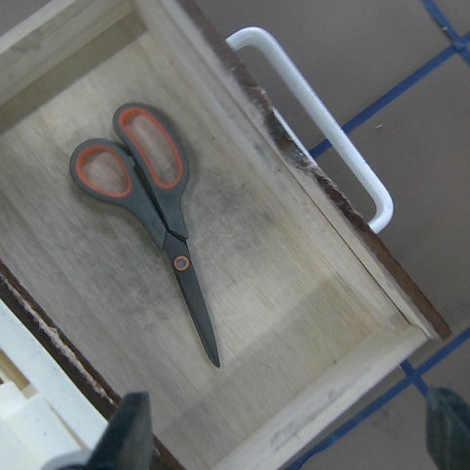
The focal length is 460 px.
- Would you say the drawer at (328, 196) is left or right of the gripper?
- right
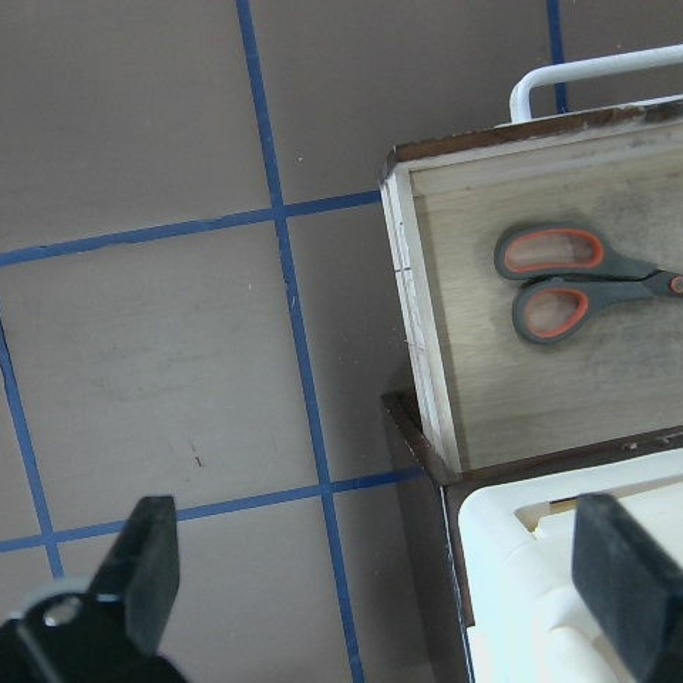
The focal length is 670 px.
- Would you say the scissors at (572, 278) is left or right of the gripper?
- right
